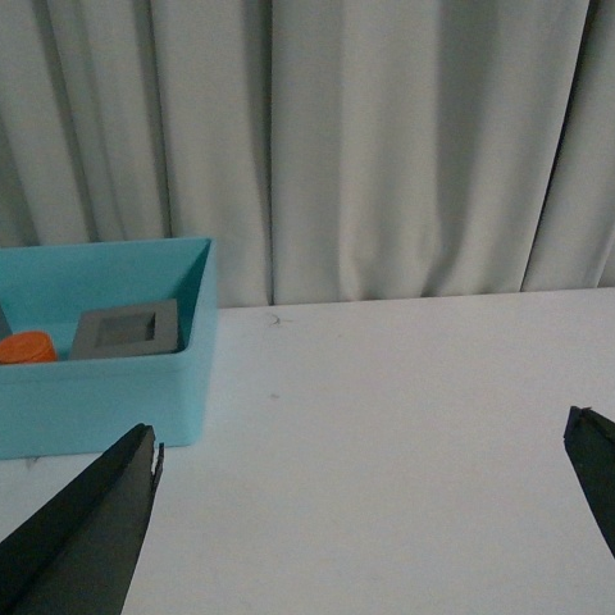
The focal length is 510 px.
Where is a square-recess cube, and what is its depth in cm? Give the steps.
Position in the image: (137, 329)
Edges: (76, 334), (177, 325)
Size in the image = √((177 - 76)² + (334 - 325)²) = 101 px
True size ≈ 8.9 cm
Distance = focal length × true size / size in the image = 510 × 8.9 / 101 = 44.9 cm
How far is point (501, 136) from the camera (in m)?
0.550
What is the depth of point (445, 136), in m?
0.565
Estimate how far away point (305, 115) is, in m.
0.513
